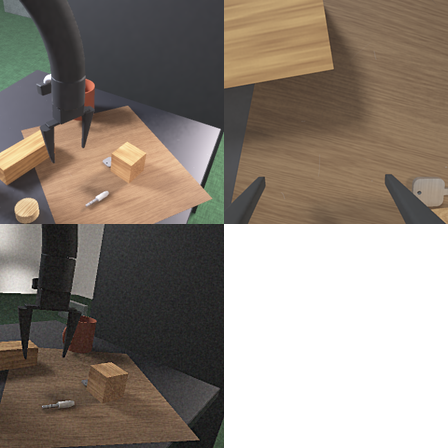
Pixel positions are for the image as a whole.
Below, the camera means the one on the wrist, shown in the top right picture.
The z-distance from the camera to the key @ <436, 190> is 202 mm.
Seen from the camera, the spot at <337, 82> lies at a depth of 182 mm.
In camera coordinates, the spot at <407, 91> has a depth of 186 mm.
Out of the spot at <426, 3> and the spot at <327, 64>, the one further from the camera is the spot at <426, 3>.
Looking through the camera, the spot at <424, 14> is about 175 mm away.
